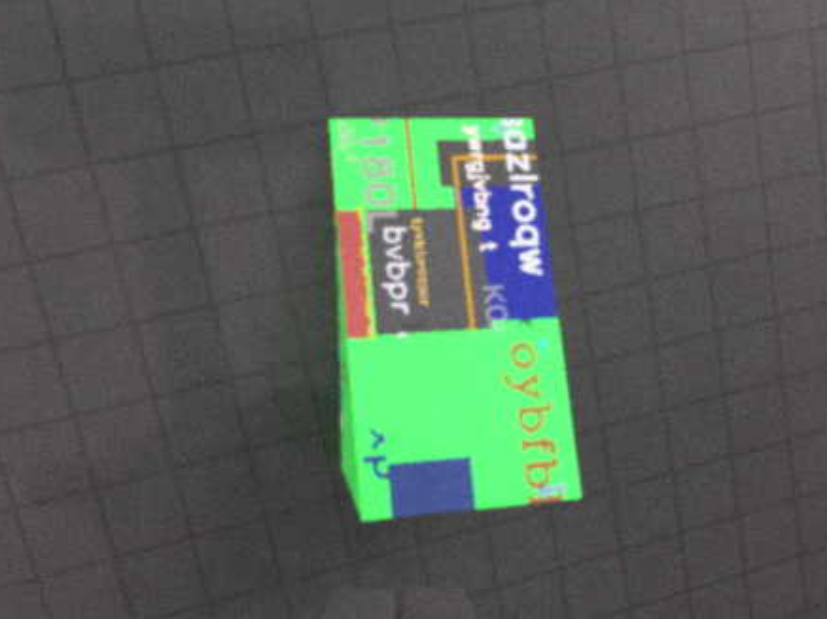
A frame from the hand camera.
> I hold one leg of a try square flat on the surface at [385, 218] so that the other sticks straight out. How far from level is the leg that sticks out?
68°
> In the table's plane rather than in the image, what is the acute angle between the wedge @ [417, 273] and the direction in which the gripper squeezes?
89°
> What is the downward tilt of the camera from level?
75°
